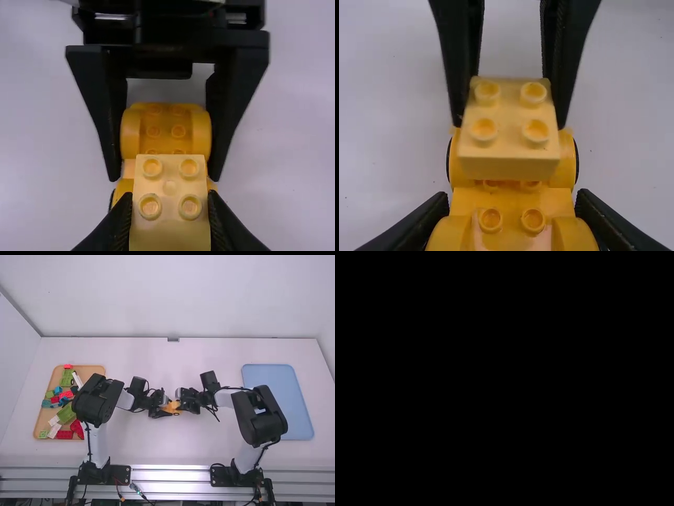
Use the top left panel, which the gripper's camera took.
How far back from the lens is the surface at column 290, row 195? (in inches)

5.6

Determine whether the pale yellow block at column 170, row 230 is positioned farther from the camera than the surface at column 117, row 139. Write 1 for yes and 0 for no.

0

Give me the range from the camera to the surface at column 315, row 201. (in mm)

141

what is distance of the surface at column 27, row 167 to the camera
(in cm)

15.1

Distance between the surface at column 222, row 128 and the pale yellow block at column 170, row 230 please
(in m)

0.063

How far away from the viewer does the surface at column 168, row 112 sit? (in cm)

13.8

